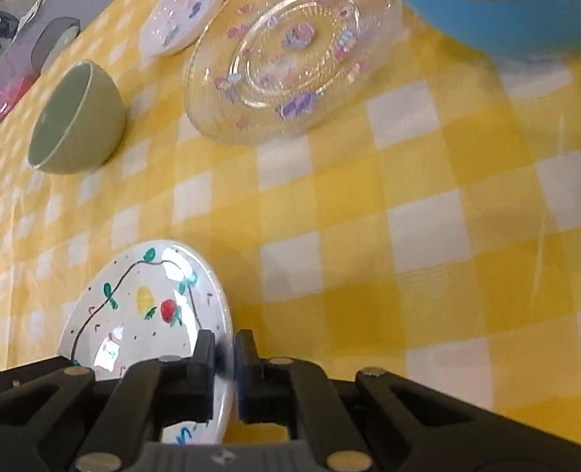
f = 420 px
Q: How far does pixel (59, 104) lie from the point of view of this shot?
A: Maybe 0.317 m.
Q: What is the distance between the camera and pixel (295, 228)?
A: 0.194 m from the camera.
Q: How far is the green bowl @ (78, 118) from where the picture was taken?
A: 0.259 m or so.
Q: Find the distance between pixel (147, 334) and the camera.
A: 0.181 m.
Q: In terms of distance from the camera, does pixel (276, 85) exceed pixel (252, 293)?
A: Yes.
